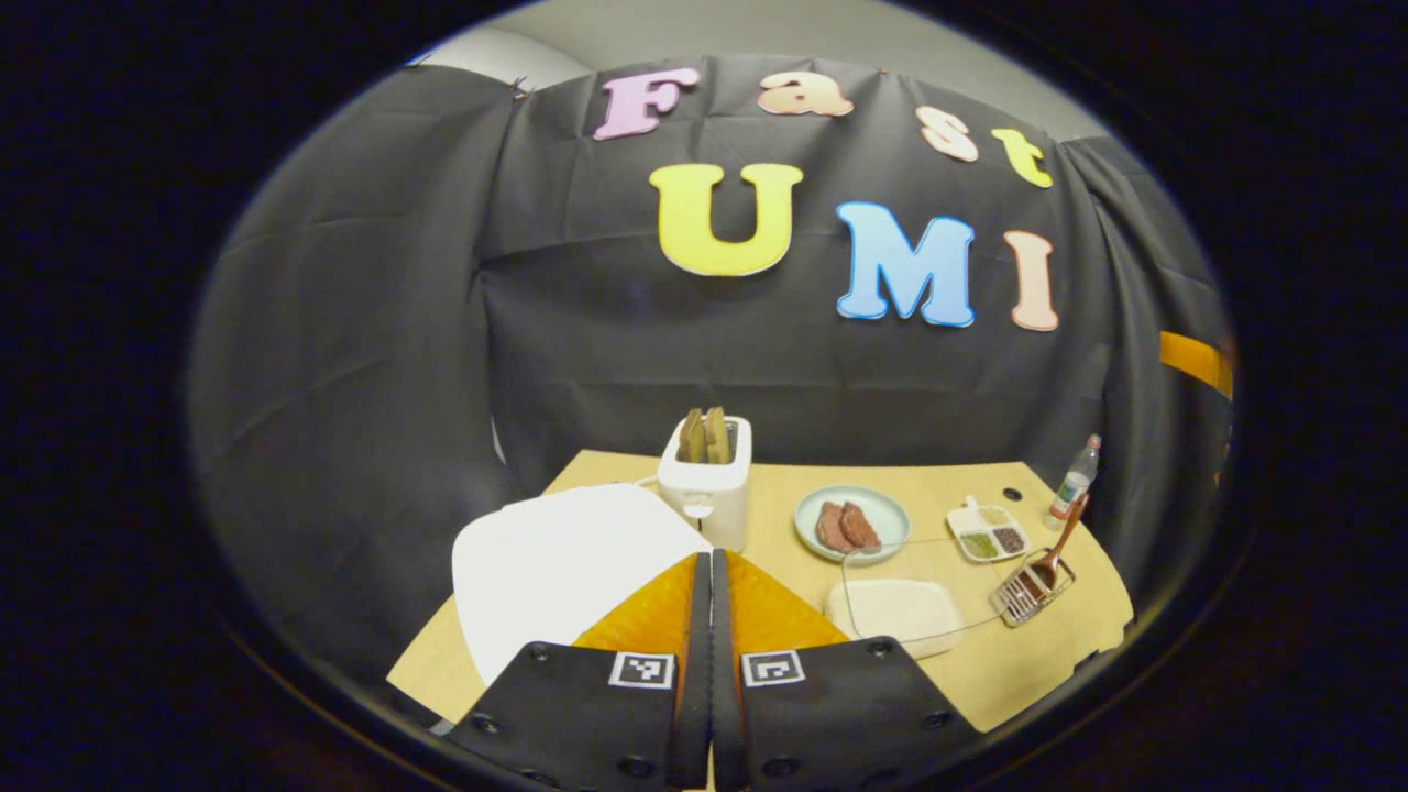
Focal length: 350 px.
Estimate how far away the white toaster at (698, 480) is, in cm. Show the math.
True size ≈ 13.8 cm
Opposite edges: (655, 477), (748, 484)
Size in pixels = √((748 - 655)² + (484 - 477)²) = 93 px
Depth = focal length · true size / size in pixels = 350 · 13.8 / 93 = 51.9 cm
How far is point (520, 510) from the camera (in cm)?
35.2
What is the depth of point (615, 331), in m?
0.850
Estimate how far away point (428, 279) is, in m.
0.626
